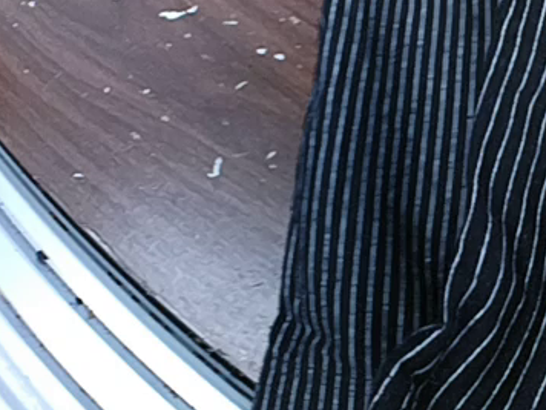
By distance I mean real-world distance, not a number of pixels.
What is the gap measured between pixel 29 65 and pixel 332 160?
16.3 centimetres

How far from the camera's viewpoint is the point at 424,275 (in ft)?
0.519

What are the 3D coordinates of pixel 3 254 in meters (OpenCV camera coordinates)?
(-0.125, 0.023, 0.220)

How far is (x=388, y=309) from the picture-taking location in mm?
159

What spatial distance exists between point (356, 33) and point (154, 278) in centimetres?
11.9

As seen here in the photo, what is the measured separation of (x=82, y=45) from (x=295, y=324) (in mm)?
159

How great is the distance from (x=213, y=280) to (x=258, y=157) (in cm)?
4.8

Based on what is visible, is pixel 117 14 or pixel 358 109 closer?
pixel 358 109

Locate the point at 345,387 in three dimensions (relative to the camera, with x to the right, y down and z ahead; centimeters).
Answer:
(2.2, 5.9, 16.0)

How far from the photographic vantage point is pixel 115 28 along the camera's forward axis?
222mm

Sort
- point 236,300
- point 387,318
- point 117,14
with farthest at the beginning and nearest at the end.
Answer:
point 117,14 → point 236,300 → point 387,318

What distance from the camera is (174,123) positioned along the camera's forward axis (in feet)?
0.670

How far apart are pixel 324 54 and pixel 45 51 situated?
142 mm

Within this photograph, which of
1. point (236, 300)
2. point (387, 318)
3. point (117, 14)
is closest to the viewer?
point (387, 318)

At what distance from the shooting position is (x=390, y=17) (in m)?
0.180

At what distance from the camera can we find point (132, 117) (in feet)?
0.691

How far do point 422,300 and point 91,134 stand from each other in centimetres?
15.1

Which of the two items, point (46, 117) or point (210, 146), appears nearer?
point (210, 146)

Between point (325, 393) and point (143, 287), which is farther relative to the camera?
point (143, 287)

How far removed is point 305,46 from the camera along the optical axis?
194 mm

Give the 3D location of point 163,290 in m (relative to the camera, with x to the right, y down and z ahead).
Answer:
(-0.042, 0.032, 0.194)

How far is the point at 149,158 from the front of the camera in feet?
0.672

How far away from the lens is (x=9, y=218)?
0.730ft
